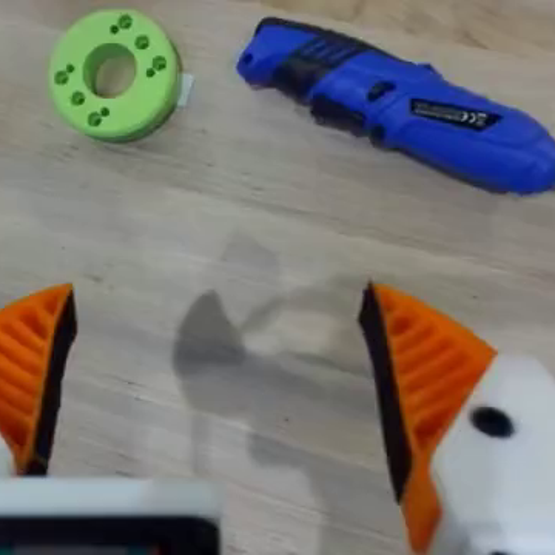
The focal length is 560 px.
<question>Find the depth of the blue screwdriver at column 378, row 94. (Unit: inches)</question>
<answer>13.1 inches</answer>
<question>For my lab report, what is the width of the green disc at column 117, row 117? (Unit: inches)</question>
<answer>3.5 inches</answer>
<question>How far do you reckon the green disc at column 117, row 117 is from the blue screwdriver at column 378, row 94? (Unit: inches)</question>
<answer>6.6 inches</answer>
